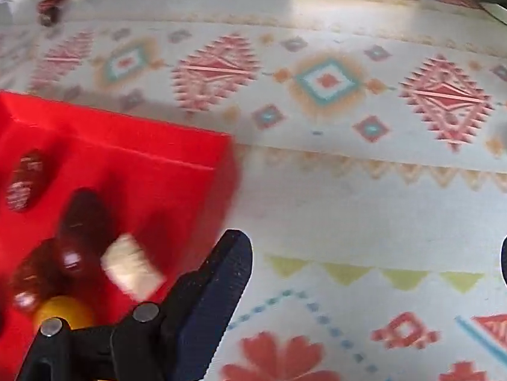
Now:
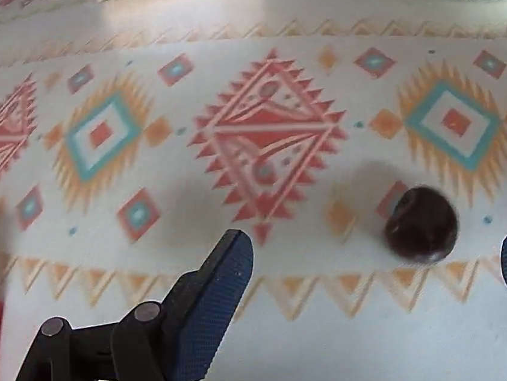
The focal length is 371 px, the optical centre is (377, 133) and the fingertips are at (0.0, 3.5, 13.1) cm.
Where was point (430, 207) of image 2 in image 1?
out of view
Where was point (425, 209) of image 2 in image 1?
out of view
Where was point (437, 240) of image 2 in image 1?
out of view
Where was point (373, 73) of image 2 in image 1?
[502, 78]
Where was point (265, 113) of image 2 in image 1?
[444, 88]
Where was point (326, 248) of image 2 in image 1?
[489, 159]
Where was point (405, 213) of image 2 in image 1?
out of view
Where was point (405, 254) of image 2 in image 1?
out of view
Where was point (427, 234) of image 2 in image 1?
out of view
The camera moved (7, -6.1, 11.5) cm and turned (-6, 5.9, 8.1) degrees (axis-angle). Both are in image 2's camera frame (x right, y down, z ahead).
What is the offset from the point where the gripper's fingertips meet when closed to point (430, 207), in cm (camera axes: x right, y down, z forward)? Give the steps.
Same point in image 1: out of view, so can't triangulate
Depth by eye ≈ 12.8 cm
Right of the camera = (x − centre x) × depth ÷ focal length = (430 − 377) × 12.8 ÷ 371 = 1.8 cm
Down from the camera = (y − centre y) × depth ÷ focal length = (207 − 133) × 12.8 ÷ 371 = 2.6 cm
From the fingertips = (right, down, depth) − fingertips = (1.8, 2.6, 12.8) − (0.0, 3.5, 13.1) = (1.8, -0.9, -0.3) cm
Between the fingers? yes
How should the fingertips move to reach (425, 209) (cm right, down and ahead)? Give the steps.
Same point in image 1: out of view, so can't triangulate
Depth by eye ≈ 12.7 cm
Right of the camera = (x − centre x) × depth ÷ focal length = (425 − 377) × 12.7 ÷ 371 = 1.6 cm
Down from the camera = (y − centre y) × depth ÷ focal length = (209 − 133) × 12.7 ÷ 371 = 2.6 cm
From the fingertips = (right, down, depth) − fingertips = (1.6, 2.6, 12.7) − (0.0, 3.5, 13.1) = (1.6, -0.9, -0.4) cm
Between the fingers? yes
